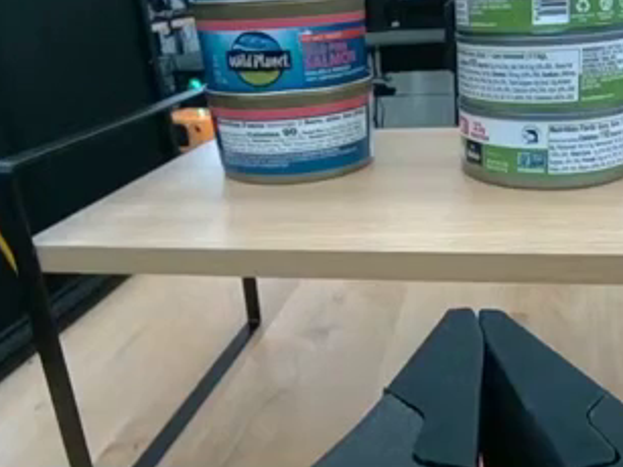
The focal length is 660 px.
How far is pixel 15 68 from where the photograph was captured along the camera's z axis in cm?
175.2

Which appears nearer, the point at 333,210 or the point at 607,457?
the point at 607,457

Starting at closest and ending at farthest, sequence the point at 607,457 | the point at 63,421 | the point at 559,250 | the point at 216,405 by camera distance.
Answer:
the point at 607,457 < the point at 559,250 < the point at 63,421 < the point at 216,405

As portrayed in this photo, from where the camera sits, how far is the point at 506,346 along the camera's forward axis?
8.8cm

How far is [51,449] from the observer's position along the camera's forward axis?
407 mm

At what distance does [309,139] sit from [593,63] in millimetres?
138

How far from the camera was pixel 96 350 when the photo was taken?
510 millimetres

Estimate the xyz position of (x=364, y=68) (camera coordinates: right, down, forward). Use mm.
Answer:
(29, -86, 344)

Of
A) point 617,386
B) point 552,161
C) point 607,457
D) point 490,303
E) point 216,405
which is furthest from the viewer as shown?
point 490,303

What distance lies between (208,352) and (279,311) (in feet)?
0.23

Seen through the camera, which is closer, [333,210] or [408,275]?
[408,275]

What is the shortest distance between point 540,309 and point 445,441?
17.51 inches

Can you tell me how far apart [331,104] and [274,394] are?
197 mm

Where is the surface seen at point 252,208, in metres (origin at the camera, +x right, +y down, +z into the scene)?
(-0.025, -0.011, 0.306)

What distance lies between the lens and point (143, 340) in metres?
0.51

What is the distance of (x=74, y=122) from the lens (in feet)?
6.11

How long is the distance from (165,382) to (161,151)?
164.6 cm

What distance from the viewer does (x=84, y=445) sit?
1.079ft

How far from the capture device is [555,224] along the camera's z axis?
250 mm

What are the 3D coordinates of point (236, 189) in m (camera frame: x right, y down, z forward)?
(-0.035, -0.022, 0.335)

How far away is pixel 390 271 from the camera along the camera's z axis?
0.808 feet

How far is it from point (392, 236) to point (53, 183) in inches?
65.40

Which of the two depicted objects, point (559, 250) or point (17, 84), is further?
point (17, 84)
